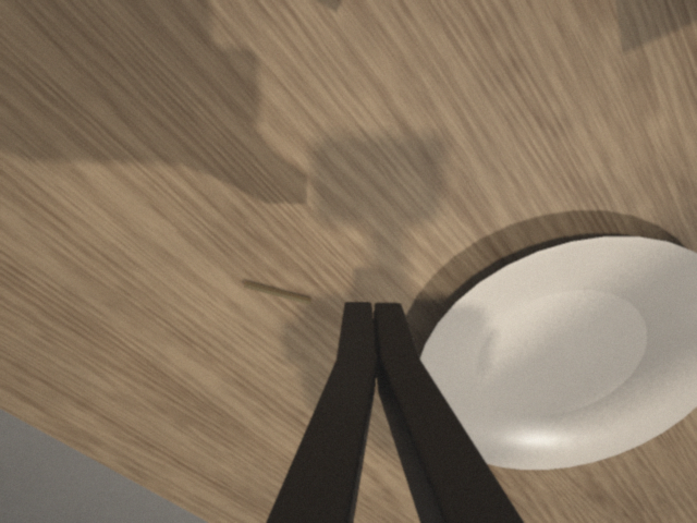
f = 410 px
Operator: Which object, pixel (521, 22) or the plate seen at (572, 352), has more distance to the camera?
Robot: Probably the plate seen at (572, 352).
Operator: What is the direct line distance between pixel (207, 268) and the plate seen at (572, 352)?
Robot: Straight line: 0.189m.
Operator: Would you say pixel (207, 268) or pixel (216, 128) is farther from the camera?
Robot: Pixel (207, 268) is further.
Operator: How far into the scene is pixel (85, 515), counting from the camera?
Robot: That's 1.648m.
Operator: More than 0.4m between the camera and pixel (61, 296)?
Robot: No.
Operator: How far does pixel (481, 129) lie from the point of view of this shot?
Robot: Close to 0.162m.
